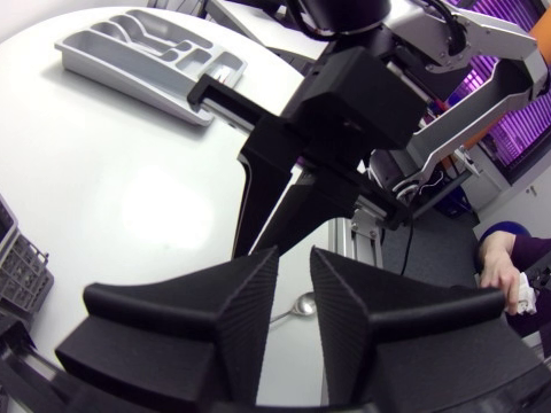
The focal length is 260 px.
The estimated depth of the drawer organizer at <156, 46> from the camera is 46.3 cm.
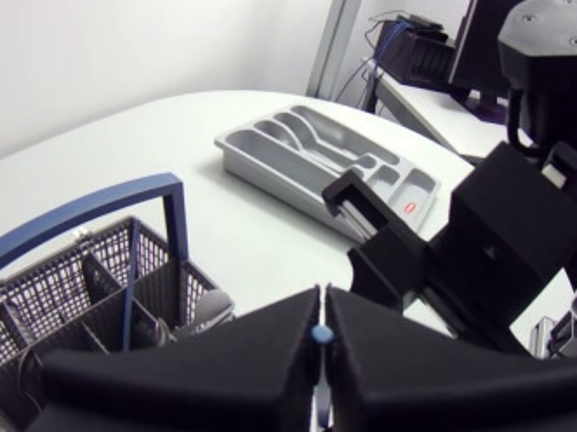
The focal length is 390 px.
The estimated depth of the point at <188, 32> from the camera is 83.4 cm.
